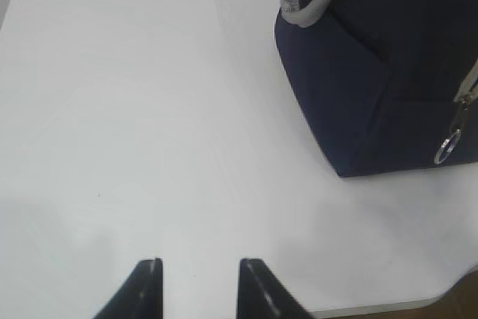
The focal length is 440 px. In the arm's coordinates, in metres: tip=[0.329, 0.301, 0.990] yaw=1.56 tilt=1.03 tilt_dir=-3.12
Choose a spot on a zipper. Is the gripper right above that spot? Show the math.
Zipper: pixel (466, 87)
Spot straight below the gripper: below the picture
Error right in the picture ~ 0.178 m
Error up in the picture ~ 0.186 m
Picture right, in the arm's axes = (cos(yaw), sin(yaw)) = (cos(1.56), sin(1.56)) = (0.011, 1.000)
Picture up, in the arm's axes = (-sin(yaw), cos(yaw)) = (-1.000, 0.011)
Move = error right * picture right + error up * picture up = 0.178 * (0.011, 1.000) + 0.186 * (-1.000, 0.011) = (-0.184, 0.180) m
New position = tip + move = (0.329, 0.301) + (-0.184, 0.180) = (0.145, 0.481) m
Distance to move = sqrt((-0.184)**2 + 0.180**2) = 0.257 m
Lined up (within 0.02 m)? 0.257 >= 0.02, so no
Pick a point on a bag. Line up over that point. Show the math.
Bag: pixel (377, 48)
Spot straight below the gripper: below the picture
Error right in the picture ~ 0.120 m
Error up in the picture ~ 0.209 m
Picture right, in the arm's axes = (cos(yaw), sin(yaw)) = (cos(1.56), sin(1.56)) = (0.011, 1.000)
Picture up, in the arm's axes = (-sin(yaw), cos(yaw)) = (-1.000, 0.011)
Move = error right * picture right + error up * picture up = 0.120 * (0.011, 1.000) + 0.209 * (-1.000, 0.011) = (-0.208, 0.122) m
New position = tip + move = (0.329, 0.301) + (-0.208, 0.122) = (0.121, 0.423) m
Distance to move = sqrt((-0.208)**2 + 0.122**2) = 0.241 m
Already lined up (within 0.02 m)? 0.241 >= 0.02, so no
